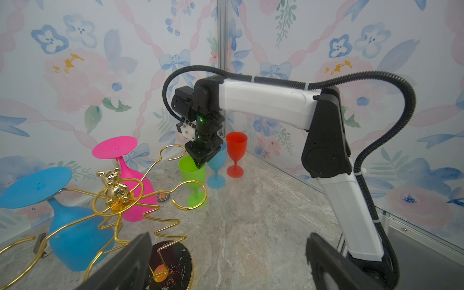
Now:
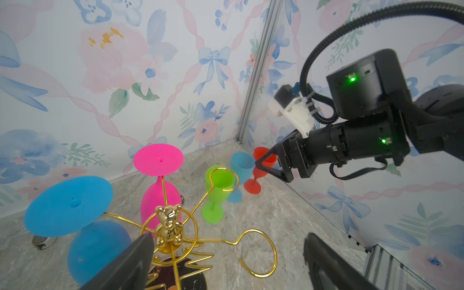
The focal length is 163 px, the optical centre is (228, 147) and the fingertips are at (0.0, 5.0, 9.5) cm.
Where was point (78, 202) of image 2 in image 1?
[43, 185]
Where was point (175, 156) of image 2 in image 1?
[130, 142]
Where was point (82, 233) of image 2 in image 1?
[55, 213]
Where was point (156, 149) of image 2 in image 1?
[114, 141]
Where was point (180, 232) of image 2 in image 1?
[126, 192]
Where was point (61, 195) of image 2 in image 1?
[30, 182]
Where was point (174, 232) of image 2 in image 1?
[120, 192]
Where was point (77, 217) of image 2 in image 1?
[41, 194]
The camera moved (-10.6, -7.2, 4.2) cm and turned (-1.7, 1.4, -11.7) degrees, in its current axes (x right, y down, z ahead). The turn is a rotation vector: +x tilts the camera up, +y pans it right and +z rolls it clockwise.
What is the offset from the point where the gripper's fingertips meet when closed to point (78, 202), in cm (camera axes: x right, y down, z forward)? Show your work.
Match in image 1: (43, 185)
Lens distortion: small
Without the rotation = (43, 185) rotated by (1.7, -1.4, 11.7) degrees = (31, 141)
Shift in y = 141 − 202 = -61 px
Pixels from centre = 141 − 147 = -6 px
Depth = (focal length × move down − pixels from centre × move ahead) / shift = (163 × (-7.2) − (-6) × 4.2) / (-61) = (-1173.6 − (-25.2)) / (-61) = -1148.4 / (-61) = 18.8 cm
Right of the camera ≈ -17.4 cm
Down from the camera ≈ 5.9 cm
Offset = (right, down, depth) − fingertips = (-17.4, 5.9, 18.8) − (0.0, 5.0, 9.5) = (-17.4, 0.9, 9.3) cm
Would closing now pinch that exact spot? no
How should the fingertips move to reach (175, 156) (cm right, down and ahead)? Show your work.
Match in image 1: (130, 142)
Lens distortion: small
Without the rotation = (130, 142) rotated by (1.7, -1.4, 11.7) degrees = (128, 117)
Shift in x = 128 − 175 = -47 px
Pixels from centre = 128 − 228 = -100 px
Depth = (focal length × move right − pixels from centre × move ahead) / shift = (163 × (-10.6) − (-100) × 4.2) / (-47) = (-1727.8 − (-420)) / (-47) = -1307.8 / (-47) = 27.8 cm
Right of the camera ≈ -9.2 cm
Down from the camera ≈ 1.4 cm
Offset = (right, down, depth) − fingertips = (-9.2, 1.4, 27.8) − (0.0, 5.0, 9.5) = (-9.2, -3.6, 18.3) cm
Would closing now pinch that exact spot? no
